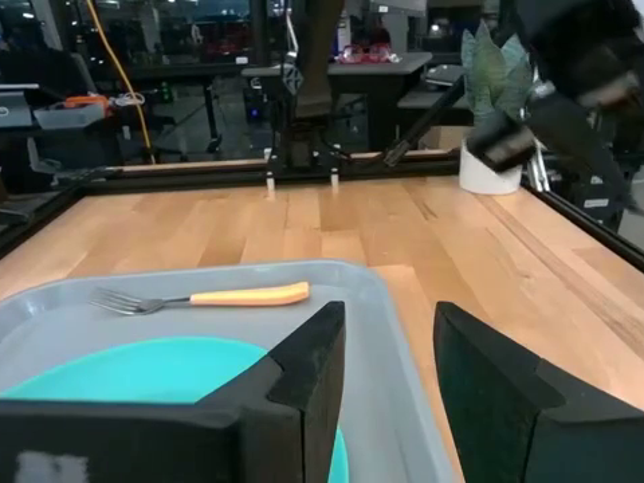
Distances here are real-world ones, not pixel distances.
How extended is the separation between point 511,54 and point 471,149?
392 millimetres

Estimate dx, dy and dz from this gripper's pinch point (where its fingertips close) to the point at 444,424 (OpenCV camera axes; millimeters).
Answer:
(65, 101, 173)

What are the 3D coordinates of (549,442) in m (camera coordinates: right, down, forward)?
(0.028, 0.024, 0.051)

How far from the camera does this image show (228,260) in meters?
0.513

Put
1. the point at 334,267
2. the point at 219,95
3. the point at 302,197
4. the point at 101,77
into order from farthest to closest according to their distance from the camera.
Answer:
the point at 219,95, the point at 101,77, the point at 302,197, the point at 334,267

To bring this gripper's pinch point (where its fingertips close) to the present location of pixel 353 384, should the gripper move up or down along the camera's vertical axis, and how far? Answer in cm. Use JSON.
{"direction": "down", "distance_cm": 8.6}

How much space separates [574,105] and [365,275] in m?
0.230

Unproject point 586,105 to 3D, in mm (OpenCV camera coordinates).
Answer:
(168, -87, 265)

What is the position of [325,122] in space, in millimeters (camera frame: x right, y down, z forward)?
(6, -191, 703)

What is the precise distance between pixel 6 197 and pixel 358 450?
331.5 cm

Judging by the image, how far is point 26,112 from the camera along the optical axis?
1.682m

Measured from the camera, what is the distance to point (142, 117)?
244.5cm

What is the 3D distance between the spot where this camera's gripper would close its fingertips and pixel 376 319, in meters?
0.280

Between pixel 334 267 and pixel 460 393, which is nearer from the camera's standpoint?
pixel 460 393

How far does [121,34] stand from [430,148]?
316.7cm

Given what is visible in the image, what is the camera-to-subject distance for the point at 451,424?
0.088 metres

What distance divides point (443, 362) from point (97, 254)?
1.785 ft

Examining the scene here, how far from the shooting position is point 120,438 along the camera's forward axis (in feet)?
0.118

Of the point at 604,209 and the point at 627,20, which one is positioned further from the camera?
the point at 604,209

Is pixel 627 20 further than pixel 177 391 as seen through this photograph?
No

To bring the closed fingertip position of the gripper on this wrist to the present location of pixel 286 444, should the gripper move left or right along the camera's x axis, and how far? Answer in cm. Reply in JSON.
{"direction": "left", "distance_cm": 2.1}

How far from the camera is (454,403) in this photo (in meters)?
0.086

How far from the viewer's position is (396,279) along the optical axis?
456 millimetres

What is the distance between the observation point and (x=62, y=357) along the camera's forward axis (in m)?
0.364

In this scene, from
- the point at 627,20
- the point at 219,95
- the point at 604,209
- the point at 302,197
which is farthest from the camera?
the point at 219,95

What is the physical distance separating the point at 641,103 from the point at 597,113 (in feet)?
0.089

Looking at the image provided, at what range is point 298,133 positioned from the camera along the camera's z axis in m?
0.716
